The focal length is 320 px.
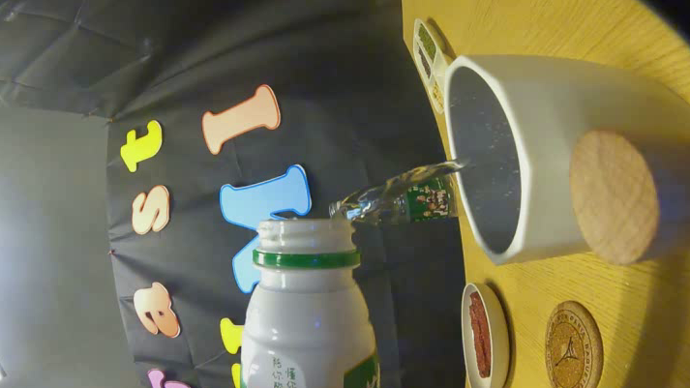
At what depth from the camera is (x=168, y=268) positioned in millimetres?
947

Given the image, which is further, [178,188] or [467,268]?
[178,188]

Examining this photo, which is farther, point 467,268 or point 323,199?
point 323,199

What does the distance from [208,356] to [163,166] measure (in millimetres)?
794

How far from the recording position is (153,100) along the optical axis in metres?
1.045

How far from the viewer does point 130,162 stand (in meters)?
1.098

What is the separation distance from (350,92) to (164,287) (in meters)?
0.954

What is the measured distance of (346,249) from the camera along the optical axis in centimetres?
9.6

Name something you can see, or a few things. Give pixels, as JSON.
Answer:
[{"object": "cup", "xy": [538, 148]}]

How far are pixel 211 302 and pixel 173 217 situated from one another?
0.367 meters

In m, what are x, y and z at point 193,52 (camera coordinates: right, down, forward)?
(-0.480, -0.590, 0.898)

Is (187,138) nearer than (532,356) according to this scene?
No

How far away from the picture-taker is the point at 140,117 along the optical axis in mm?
1094

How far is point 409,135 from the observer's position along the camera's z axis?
32.09 inches

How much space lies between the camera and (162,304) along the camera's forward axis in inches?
36.62

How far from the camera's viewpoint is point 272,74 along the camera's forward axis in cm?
93.7

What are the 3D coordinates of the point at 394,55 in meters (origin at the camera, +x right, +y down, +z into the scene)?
(0.151, -0.483, 0.861)

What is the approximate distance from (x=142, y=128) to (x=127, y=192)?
0.311 m
